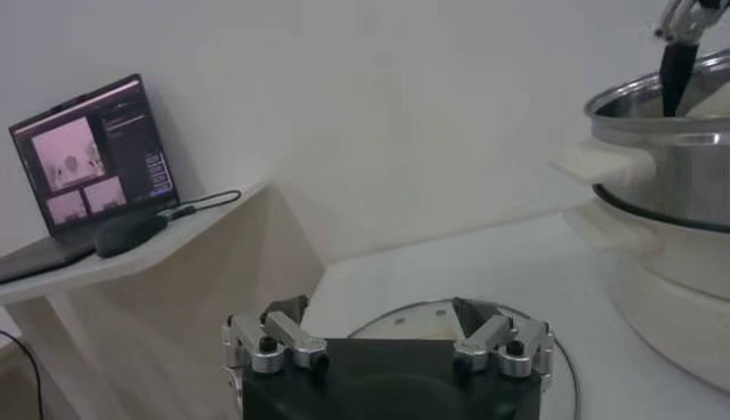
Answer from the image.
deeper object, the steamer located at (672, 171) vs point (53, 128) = Point (53, 128)
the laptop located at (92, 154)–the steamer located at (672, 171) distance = 91.7 cm
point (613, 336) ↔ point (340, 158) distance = 48.9 cm
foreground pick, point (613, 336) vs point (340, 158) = Point (613, 336)
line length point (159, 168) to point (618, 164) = 74.5 cm
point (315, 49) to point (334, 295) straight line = 41.7 cm
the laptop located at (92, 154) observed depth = 75.4 cm
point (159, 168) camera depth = 72.6 cm
